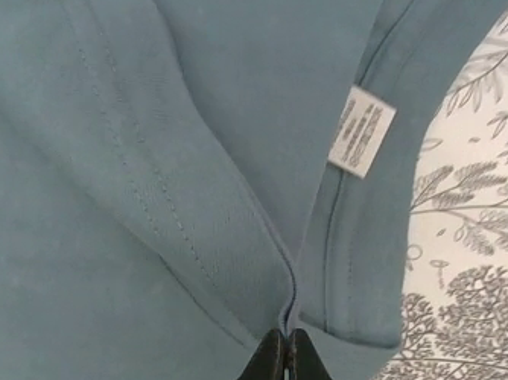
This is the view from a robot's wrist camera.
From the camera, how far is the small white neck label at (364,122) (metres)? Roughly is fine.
I'd say 0.20m.

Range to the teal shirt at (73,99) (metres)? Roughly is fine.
The teal shirt at (73,99) sits about 0.19m away.

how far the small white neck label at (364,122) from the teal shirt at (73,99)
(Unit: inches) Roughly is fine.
approx 4in

